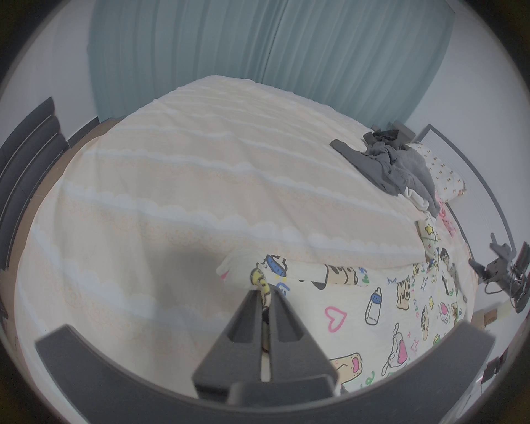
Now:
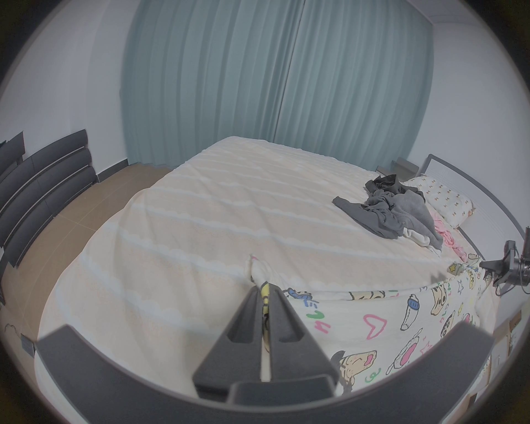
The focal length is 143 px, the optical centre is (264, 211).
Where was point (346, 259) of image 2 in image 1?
[350, 209]
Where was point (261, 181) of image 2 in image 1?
[245, 114]
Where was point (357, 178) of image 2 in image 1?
[354, 129]
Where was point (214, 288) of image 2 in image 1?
[169, 245]
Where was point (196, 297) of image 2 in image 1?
[142, 262]
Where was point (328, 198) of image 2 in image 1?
[325, 140]
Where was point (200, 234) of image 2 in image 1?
[156, 171]
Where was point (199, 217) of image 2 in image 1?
[158, 152]
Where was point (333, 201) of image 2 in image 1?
[331, 144]
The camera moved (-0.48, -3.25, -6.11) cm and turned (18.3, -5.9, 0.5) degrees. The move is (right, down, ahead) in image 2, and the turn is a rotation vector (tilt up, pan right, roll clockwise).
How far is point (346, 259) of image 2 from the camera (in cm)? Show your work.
In image 1: (350, 209)
Lens distortion: too large to triangulate
Depth by eye ≈ 22.0 cm
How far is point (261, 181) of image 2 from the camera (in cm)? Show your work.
In image 1: (245, 114)
Lens distortion: too large to triangulate
Depth by eye ≈ 40.6 cm
